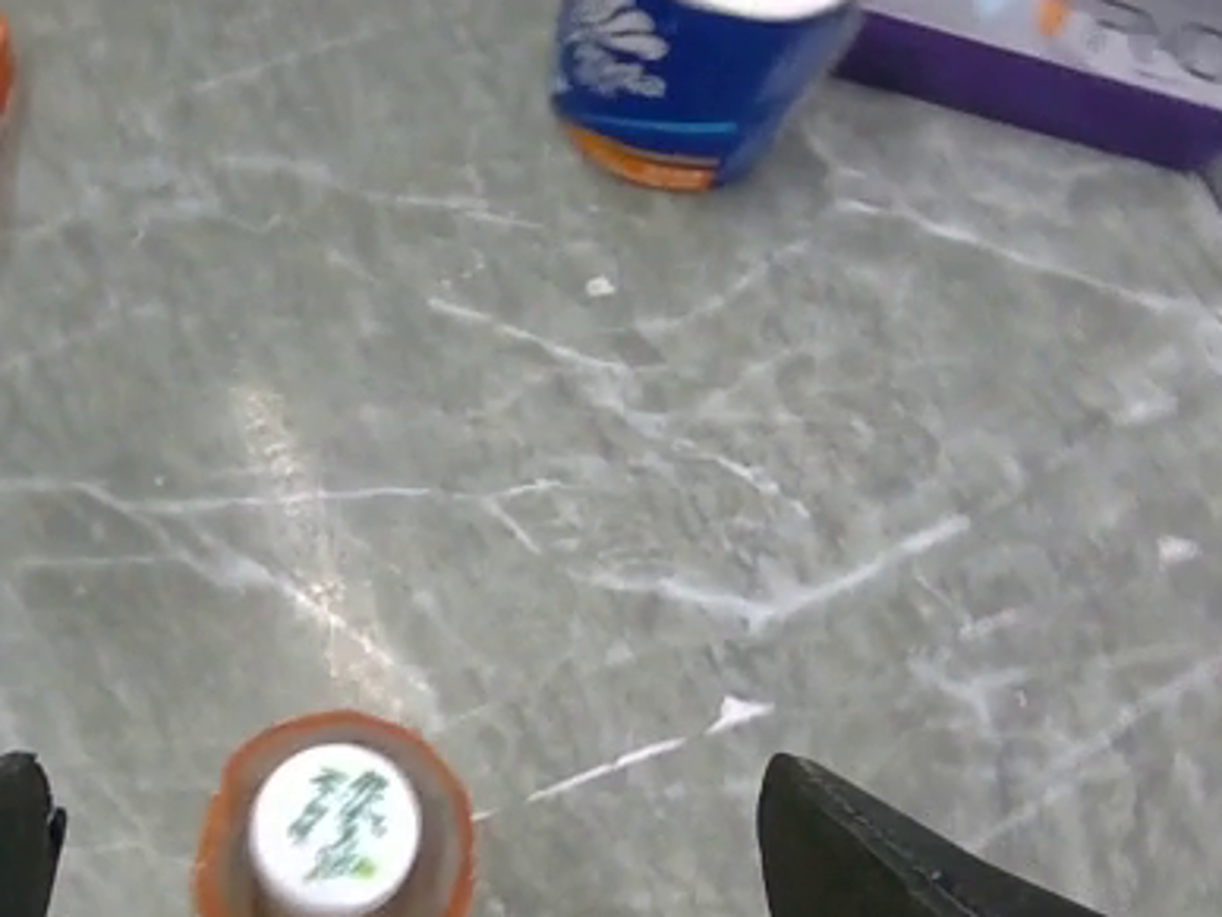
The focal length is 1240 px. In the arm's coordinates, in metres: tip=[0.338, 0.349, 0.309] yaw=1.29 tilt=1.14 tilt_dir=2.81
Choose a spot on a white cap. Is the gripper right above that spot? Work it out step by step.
White cap: at (335, 858)
Going straight down, the gripper lands at: (352, 900)
Offset right in the picture: about -0.007 m
Offset up in the picture: about -0.003 m
Picture right, in the arm's axes = (cos(yaw), sin(yaw)) = (cos(1.29), sin(1.29)) = (0.277, 0.961)
Picture up, in the arm's axes = (-sin(yaw), cos(yaw)) = (-0.961, 0.277)
Move = offset right * picture right + offset up * picture up = -0.007 * (0.277, 0.961) + (-0.003) * (-0.961, 0.277) = (0.001, -0.008) m
Target = tip + move = (0.338, 0.349) + (0.001, -0.008) = (0.339, 0.341) m
Distance to move = sqrt(0.001^2 + (-0.008)^2) = 0.008 m
Lined up (within 0.02 m)? 0.008 < 0.02, so yes
